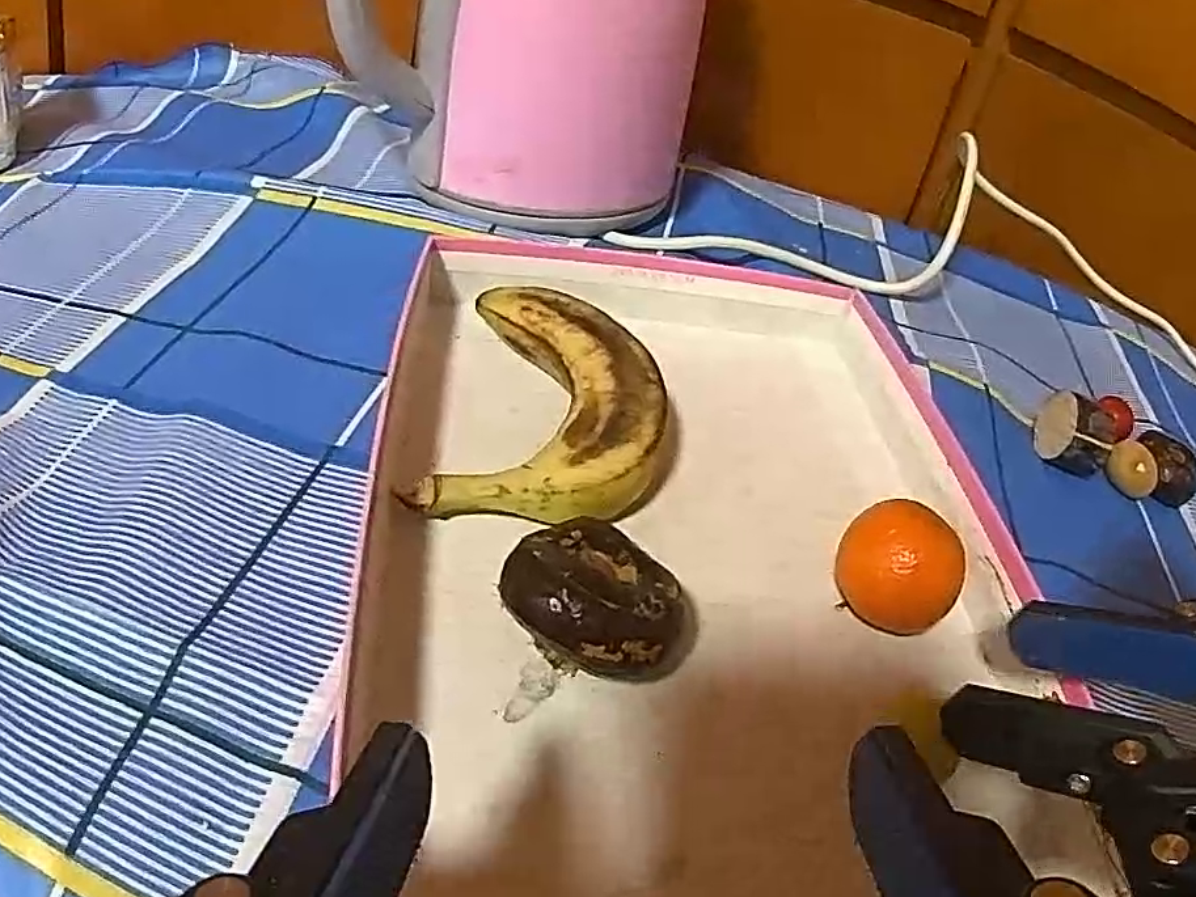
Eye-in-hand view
<question>If you reflected this image in a mirror held along its bottom edge, would the reflection show the dark brown fruit located at (580, 588) to the right or left of the small round orange located at (901, 558)?</question>
<answer>Left.</answer>
<question>To drag a cursor across this photo from the dark brown fruit located at (580, 588) to the small round orange located at (901, 558), which way would you move the mouse, right or left?</question>
<answer>Right.</answer>
